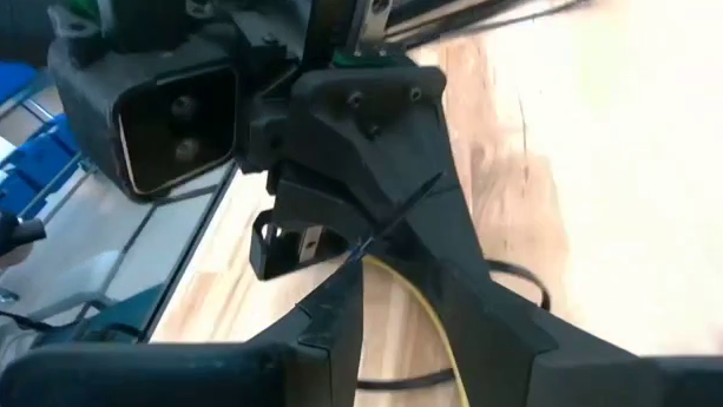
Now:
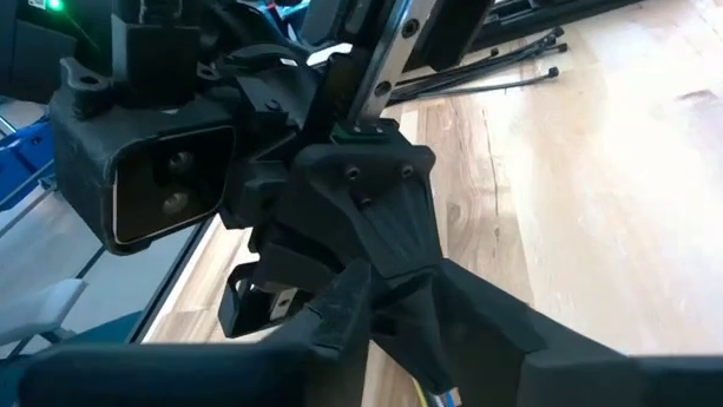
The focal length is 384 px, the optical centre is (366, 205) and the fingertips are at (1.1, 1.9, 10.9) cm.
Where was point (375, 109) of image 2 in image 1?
[375, 28]
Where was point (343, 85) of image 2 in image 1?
[337, 0]
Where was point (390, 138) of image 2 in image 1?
[395, 61]
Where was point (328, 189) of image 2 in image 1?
[332, 118]
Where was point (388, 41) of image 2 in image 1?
out of view
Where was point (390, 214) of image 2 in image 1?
[401, 141]
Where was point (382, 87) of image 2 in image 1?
[381, 4]
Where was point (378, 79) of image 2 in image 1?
out of view
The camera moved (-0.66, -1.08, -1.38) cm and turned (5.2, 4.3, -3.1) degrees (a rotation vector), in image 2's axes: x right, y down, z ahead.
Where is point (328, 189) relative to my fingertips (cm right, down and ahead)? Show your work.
In image 1: (332, 118)
Lens distortion: small
With the camera's turn undone = (332, 118) rotated by (-5.2, -4.3, 3.1) degrees = (307, 151)
Disparity in y = 151 − 189 = -38 px
Pixels from centre = 151 − 205 = -54 px
Depth = (focal length × move down − pixels from centre × move ahead) / disparity = (384 × (-1.08) − (-54) × (-1.38)) / (-38) = (-414.72 − 74.52) / (-38) = -489.24 / (-38) = 12.9 cm
Right of the camera = (x − centre x) × depth / focal length = (328 − 366) × 12.9 / 384 = -1.3 cm
Down from the camera = (y − centre y) × depth / focal length = (189 − 205) × 12.9 / 384 = -0.5 cm
Offset = (right, down, depth) − fingertips = (-1.3, -0.5, 12.9) − (1.1, 1.9, 10.9) = (-2.4, -2.4, 2.0) cm
Between the fingers? no
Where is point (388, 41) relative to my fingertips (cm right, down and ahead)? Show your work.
In image 1: out of view, so can't triangulate
Depth by eye ≈ 11.7 cm
Right of the camera = (x − centre x) × depth / focal length = (388 − 366) × 11.7 / 384 = 0.7 cm
Down from the camera = (y − centre y) × depth / focal length = (41 − 205) × 11.7 / 384 = -5.0 cm
Offset = (right, down, depth) − fingertips = (0.7, -5.0, 11.7) − (1.1, 1.9, 10.9) = (-0.4, -6.9, 0.8) cm
Between the fingers? no
